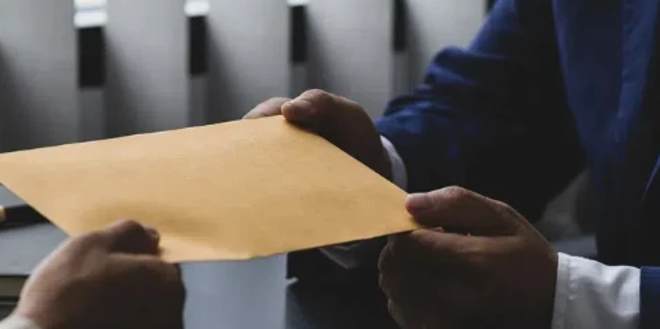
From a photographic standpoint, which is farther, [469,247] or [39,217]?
[39,217]

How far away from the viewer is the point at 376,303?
1.29m

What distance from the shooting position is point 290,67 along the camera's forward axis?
2212mm

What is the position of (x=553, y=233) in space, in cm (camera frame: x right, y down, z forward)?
(38, 12, 252)

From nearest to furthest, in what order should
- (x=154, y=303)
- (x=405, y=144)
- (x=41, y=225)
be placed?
(x=154, y=303) → (x=41, y=225) → (x=405, y=144)

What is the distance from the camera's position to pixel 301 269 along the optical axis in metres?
1.33

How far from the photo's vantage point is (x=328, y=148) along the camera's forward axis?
1122mm

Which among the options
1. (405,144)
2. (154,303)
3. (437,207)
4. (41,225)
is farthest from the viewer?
(405,144)

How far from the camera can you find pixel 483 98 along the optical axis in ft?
5.41

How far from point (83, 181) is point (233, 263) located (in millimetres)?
440

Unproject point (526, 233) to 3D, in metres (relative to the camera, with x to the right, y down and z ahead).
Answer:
(0.15, 0.05, 1.10)

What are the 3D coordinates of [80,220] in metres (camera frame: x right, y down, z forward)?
(-0.15, 0.03, 0.90)

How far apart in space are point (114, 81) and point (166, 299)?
3.96 feet

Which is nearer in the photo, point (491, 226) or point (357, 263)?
point (491, 226)

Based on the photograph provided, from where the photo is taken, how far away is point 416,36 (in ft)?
7.82

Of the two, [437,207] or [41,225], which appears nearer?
[437,207]

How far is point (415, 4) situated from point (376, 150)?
1.02 m

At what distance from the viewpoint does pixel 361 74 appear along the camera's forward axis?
88.8 inches

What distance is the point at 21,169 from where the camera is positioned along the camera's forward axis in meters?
0.96

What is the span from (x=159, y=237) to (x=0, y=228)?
0.43m

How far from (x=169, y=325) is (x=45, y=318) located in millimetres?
76

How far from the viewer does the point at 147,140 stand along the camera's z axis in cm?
107

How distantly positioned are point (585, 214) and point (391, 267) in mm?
1509
